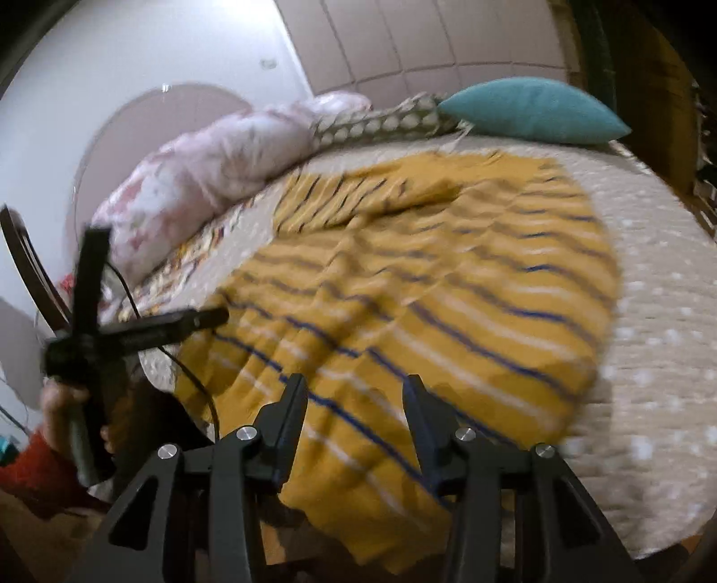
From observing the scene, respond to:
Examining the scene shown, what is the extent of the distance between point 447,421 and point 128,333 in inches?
7.90

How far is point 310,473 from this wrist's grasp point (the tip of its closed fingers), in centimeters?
7.0

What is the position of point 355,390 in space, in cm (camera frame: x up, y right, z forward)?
(-5.2, 0.1, 17.0)

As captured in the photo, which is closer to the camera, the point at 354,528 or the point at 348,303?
the point at 354,528

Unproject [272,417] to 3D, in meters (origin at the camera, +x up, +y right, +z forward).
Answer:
(-0.037, -0.028, 0.087)

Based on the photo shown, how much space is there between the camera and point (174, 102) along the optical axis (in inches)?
38.30

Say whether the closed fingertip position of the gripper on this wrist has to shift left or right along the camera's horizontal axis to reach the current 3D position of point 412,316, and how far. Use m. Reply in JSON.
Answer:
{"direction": "right", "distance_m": 0.039}

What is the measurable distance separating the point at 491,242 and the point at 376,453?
190 millimetres

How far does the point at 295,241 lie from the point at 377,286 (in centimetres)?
17.1

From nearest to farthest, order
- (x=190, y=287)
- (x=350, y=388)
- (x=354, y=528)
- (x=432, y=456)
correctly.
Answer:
(x=432, y=456)
(x=354, y=528)
(x=350, y=388)
(x=190, y=287)

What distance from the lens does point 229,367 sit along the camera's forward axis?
22.5cm

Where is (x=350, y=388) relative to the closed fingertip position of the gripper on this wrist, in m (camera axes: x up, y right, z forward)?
(-0.014, -0.004, 0.043)

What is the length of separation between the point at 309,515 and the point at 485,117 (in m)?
0.684

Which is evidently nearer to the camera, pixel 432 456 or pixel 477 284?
pixel 432 456

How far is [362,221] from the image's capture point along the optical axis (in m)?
0.310

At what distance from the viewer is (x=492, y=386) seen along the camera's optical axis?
13.8 centimetres

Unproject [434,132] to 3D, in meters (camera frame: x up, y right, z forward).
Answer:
(0.424, 0.192, 0.548)

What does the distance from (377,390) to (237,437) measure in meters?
0.105

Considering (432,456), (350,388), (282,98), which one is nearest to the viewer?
(432,456)

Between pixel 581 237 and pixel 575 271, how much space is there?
5.0 centimetres

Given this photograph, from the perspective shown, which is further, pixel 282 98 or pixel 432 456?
pixel 282 98

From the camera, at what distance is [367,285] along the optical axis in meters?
0.226

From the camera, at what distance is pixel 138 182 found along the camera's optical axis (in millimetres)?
479

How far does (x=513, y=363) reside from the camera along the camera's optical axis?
0.465 feet

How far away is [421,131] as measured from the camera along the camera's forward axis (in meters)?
0.559

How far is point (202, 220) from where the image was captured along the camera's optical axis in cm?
62.1

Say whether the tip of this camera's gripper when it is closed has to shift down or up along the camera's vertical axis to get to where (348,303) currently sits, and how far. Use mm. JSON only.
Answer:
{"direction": "up", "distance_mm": 41}
